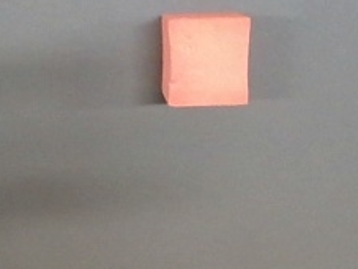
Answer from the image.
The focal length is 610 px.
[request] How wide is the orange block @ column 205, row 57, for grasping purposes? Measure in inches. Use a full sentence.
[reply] In reality, the orange block @ column 205, row 57 is 2.6 inches wide.
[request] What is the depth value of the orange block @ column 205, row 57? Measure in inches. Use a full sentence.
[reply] Seen from the camera, the orange block @ column 205, row 57 lies at a depth of 17.5 inches.
